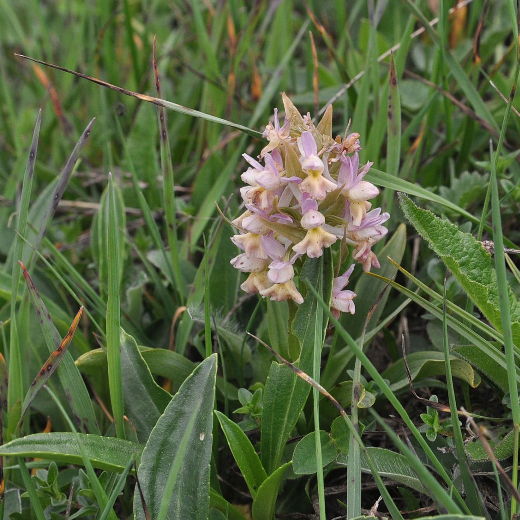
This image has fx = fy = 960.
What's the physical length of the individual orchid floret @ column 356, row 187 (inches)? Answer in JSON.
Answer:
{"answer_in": 0.7}
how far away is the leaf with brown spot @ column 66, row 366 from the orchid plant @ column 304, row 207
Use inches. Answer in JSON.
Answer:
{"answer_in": 3.3}
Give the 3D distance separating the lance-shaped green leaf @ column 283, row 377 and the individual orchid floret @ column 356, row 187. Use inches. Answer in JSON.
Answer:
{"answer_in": 2.2}
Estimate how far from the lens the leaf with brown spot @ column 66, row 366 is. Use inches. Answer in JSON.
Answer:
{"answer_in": 10.8}
